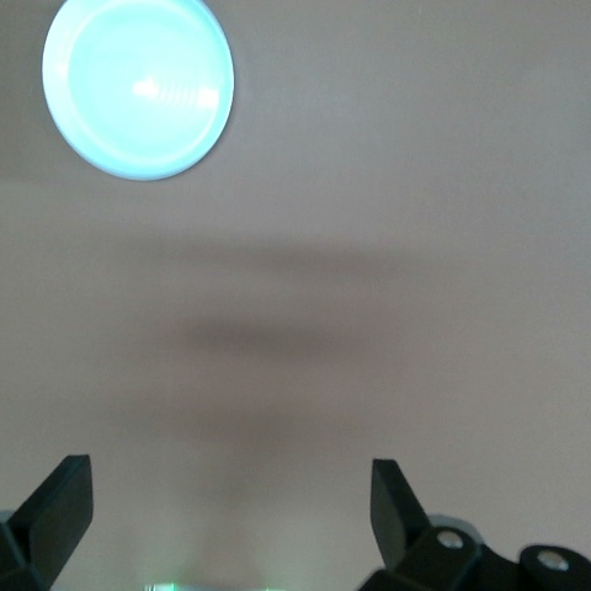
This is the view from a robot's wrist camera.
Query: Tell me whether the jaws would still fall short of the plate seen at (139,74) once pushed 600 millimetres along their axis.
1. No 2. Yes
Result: 1
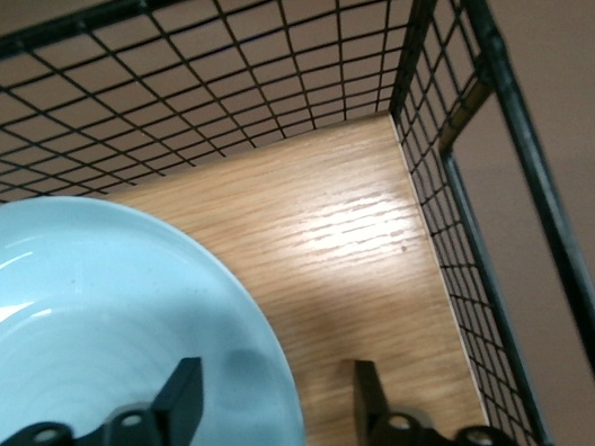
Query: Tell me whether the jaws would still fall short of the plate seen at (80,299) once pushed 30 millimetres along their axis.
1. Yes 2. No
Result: 2
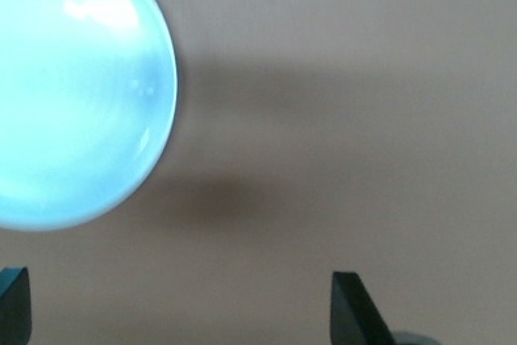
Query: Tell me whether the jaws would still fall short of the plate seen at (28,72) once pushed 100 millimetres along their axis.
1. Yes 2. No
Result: 1
